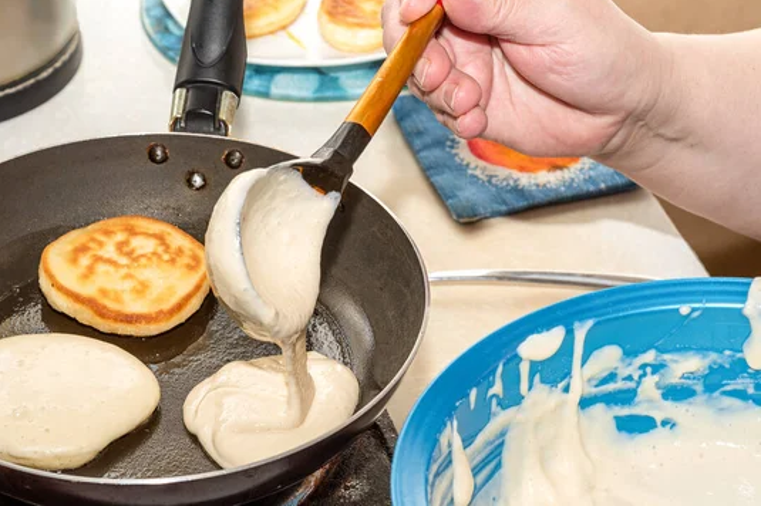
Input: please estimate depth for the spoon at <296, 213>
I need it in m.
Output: about 0.704 meters
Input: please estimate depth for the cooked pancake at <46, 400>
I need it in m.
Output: about 0.717 meters
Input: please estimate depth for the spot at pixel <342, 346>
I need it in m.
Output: about 0.784 meters
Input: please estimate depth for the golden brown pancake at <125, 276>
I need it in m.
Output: about 0.795 meters
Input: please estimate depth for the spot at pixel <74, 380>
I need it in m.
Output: about 0.728 meters
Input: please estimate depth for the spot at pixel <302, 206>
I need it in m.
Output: about 0.705 meters
